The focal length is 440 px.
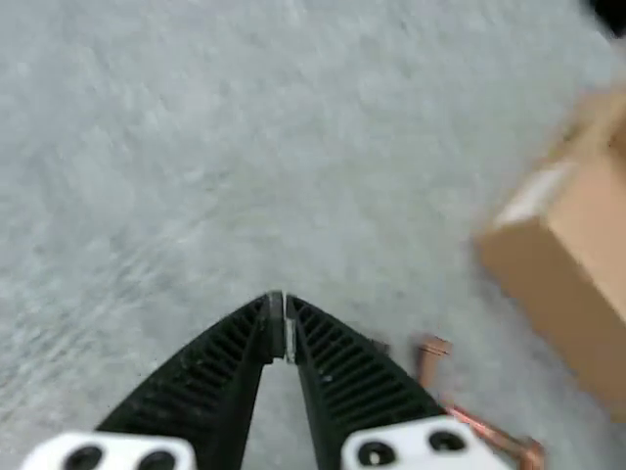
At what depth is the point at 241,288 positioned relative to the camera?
8.82 inches

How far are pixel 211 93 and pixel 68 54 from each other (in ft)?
0.227

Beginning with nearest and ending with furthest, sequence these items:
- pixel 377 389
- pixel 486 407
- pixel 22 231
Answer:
pixel 377 389, pixel 22 231, pixel 486 407

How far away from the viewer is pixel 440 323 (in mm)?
255

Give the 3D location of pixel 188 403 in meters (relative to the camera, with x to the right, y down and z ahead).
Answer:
(-0.022, 0.034, 0.088)

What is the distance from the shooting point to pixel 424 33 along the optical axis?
283 millimetres

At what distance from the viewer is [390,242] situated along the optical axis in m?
0.252

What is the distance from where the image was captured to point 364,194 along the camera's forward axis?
251mm

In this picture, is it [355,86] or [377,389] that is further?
[355,86]

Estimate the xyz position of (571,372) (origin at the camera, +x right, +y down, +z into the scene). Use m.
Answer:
(0.168, 0.089, 0.277)

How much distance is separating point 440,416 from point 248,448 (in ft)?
0.533

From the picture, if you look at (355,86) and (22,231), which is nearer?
(22,231)

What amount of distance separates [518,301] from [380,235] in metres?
0.097

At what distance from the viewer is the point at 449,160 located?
0.272 metres

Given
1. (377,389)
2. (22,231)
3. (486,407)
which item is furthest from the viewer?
(486,407)

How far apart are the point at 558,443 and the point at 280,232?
212mm

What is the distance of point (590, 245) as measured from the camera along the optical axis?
0.291 m

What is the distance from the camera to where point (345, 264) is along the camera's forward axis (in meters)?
0.242

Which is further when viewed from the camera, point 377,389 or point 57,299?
point 57,299

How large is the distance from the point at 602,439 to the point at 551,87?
0.754 feet

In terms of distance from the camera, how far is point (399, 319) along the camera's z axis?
0.814 ft

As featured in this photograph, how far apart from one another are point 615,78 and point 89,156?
356 mm

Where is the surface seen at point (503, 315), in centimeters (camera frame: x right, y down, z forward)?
(12.1, 5.2, 26.8)
